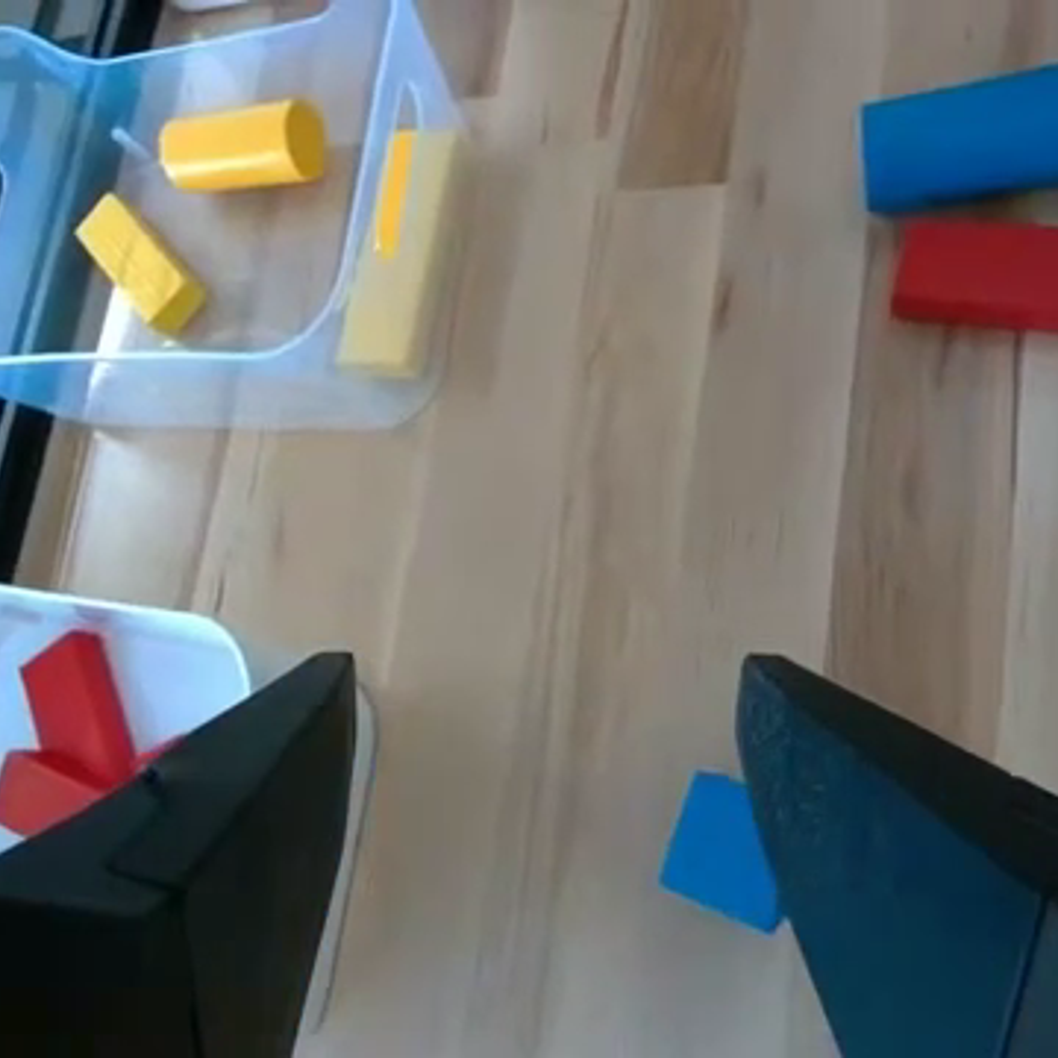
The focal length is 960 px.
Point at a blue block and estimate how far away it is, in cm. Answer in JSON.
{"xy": [1021, 130], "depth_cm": 25.4}
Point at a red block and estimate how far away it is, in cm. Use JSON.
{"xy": [1021, 277], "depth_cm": 25.6}
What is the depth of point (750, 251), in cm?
30.4
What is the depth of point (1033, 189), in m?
0.272
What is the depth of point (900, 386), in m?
0.275
